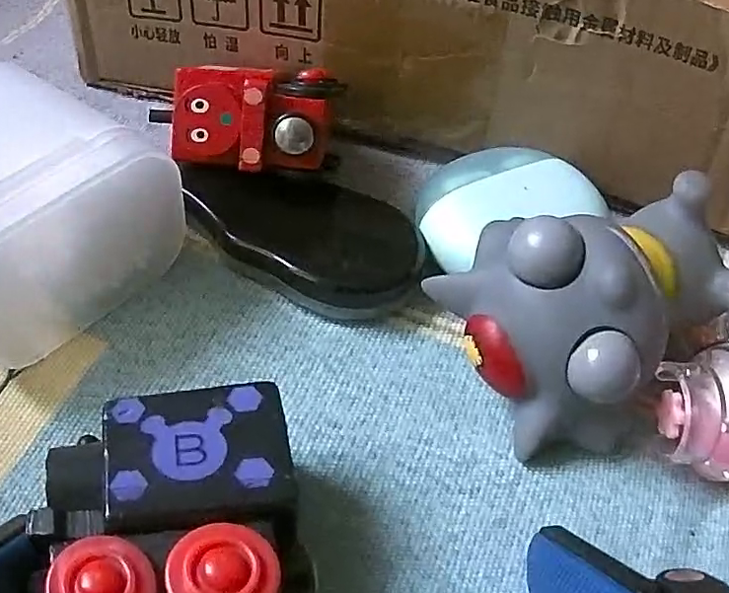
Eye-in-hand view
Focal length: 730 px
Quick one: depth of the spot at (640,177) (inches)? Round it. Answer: 9
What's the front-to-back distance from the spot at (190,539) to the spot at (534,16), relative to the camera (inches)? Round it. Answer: 3
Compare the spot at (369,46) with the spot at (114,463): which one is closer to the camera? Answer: spot at (114,463)
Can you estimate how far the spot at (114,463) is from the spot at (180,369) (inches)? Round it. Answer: 2
